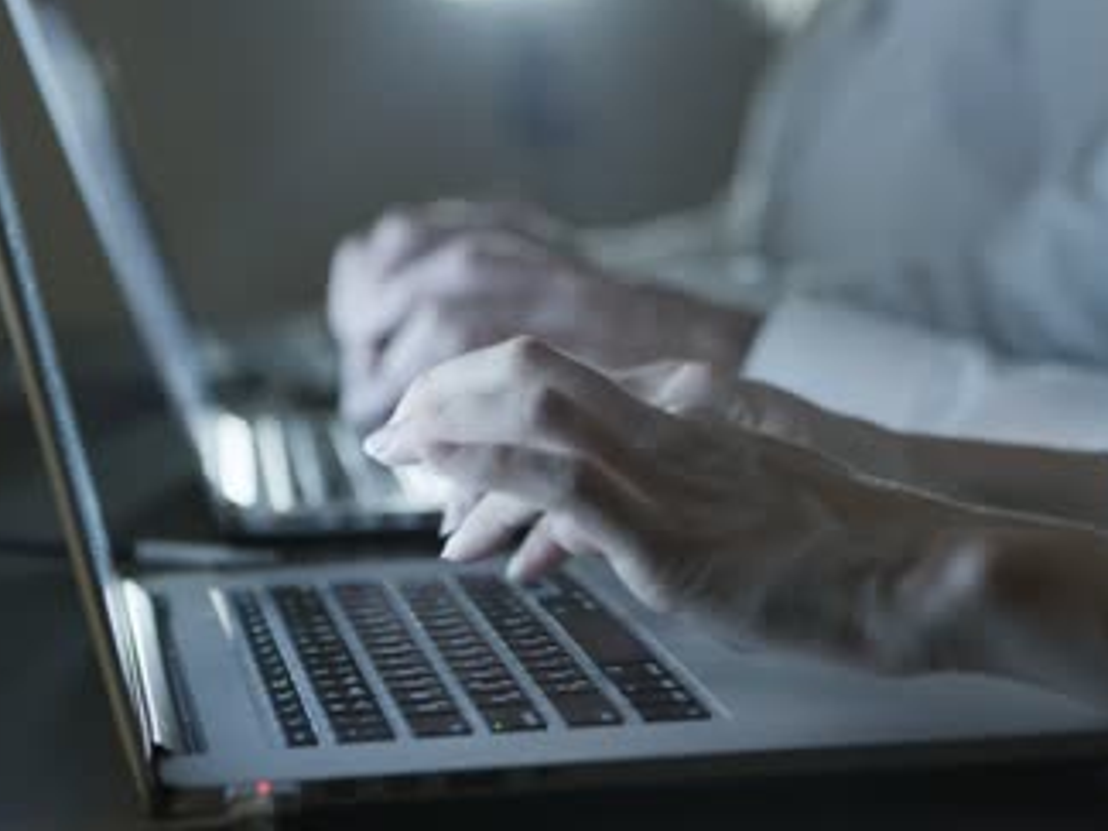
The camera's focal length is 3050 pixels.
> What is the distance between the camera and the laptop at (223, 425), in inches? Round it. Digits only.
50
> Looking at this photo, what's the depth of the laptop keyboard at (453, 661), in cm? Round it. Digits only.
78
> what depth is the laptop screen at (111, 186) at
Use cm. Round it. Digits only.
133
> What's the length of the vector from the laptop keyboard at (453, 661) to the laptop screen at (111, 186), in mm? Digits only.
605
